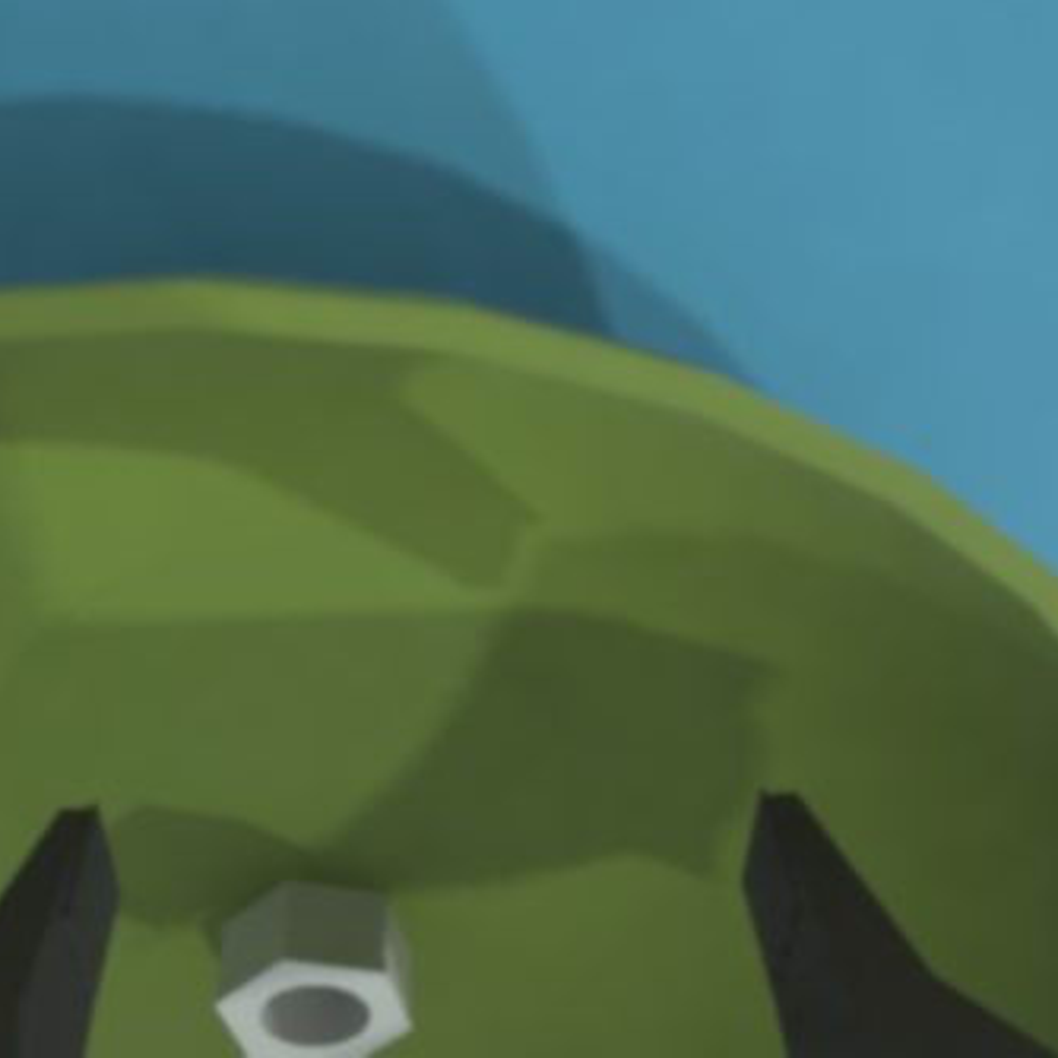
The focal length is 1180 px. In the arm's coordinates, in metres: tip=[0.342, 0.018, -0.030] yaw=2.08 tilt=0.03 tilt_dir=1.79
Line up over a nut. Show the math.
Nut: pixel (315, 951)
Spot straight below the gripper: (422, 699)
Gap right in the picture ≈ -0.017 m
Gap up in the picture ≈ -0.036 m
Picture right, in the arm's axes = (cos(yaw), sin(yaw)) = (cos(2.08), sin(2.08)) = (-0.487, 0.873)
Picture up, in the arm's axes = (-sin(yaw), cos(yaw)) = (-0.873, -0.487)
Move = gap right × picture right + gap up × picture up = -0.017 × (-0.487, 0.873) + (-0.036) × (-0.873, -0.487) = (0.040, 0.003) m
Goal = tip + move = (0.342, 0.018) + (0.040, 0.003) = (0.382, 0.021) m
Distance to move = √(0.040² + 0.003²) = 0.040 m
Lined up already (within 0.02 m)? 0.040 ≥ 0.02, so no
